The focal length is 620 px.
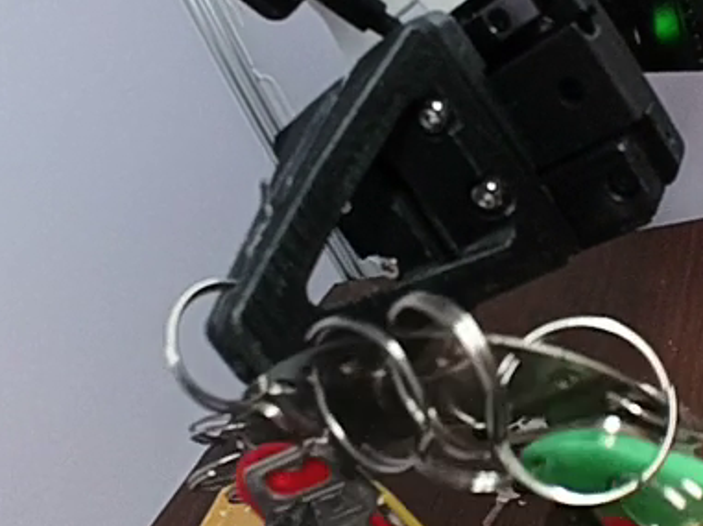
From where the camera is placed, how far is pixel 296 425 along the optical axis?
0.325 ft

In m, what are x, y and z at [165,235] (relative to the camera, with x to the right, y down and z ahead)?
(-0.248, -0.034, 0.801)

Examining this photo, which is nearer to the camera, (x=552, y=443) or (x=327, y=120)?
(x=552, y=443)

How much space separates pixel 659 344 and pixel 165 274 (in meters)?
0.60

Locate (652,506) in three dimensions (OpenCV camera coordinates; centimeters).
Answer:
(4.5, 3.9, 8.3)

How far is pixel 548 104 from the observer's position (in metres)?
0.13

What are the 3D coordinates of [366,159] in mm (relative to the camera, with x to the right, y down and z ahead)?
(3, -20, 120)

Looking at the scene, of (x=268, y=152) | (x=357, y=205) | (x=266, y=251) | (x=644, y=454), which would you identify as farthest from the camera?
(x=268, y=152)

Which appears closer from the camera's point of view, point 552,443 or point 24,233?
point 552,443

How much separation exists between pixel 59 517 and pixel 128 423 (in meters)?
0.15

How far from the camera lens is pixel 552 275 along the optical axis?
2.367ft

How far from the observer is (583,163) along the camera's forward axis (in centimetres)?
13.0

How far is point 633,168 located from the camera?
12.4 centimetres

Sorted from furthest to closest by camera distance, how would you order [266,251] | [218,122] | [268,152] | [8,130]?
[268,152] > [218,122] > [8,130] > [266,251]

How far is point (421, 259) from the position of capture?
0.495 feet

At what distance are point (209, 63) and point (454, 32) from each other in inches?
32.90

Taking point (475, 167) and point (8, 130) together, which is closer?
point (475, 167)

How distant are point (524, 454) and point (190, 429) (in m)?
0.75

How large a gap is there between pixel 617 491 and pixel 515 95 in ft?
0.30

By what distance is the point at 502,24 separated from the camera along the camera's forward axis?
5.38 inches

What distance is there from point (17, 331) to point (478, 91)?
65.4 centimetres

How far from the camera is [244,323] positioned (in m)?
0.10

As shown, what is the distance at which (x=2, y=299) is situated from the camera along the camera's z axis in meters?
0.62
